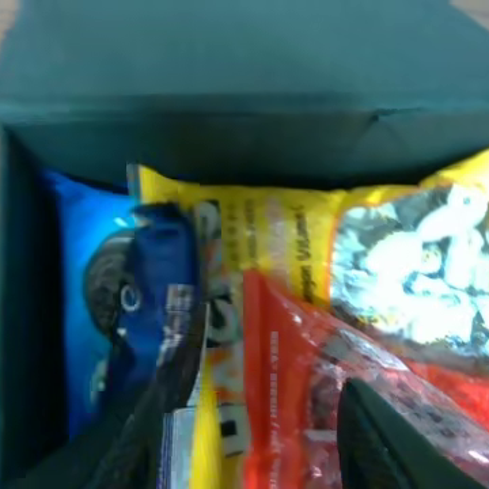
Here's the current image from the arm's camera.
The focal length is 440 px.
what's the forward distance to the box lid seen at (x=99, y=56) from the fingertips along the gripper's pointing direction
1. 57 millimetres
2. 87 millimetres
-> 2
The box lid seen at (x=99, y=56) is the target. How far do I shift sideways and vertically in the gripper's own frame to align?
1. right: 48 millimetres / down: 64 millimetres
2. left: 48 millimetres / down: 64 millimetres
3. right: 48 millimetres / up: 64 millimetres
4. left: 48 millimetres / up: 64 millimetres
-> 4
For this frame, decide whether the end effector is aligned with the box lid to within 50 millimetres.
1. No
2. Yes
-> 1
